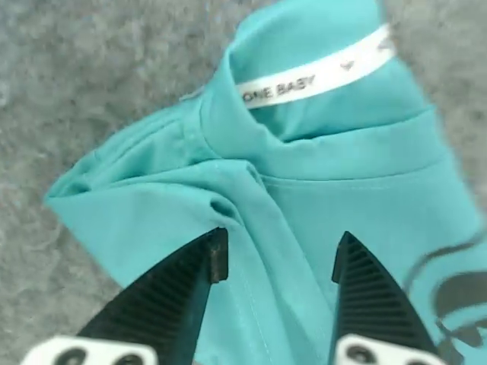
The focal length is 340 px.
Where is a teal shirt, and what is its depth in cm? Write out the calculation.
Location: (327, 175)
Opposite edges: (55, 182), (464, 182)
Apparent size = 464 - 55 = 409 px
Physical size ≈ 15.7 cm
Depth = focal length · physical size / apparent size = 340 · 15.7 / 409 = 13.1 cm
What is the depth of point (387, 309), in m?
0.09
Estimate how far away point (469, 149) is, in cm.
14.6
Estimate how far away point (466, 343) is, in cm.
16.7
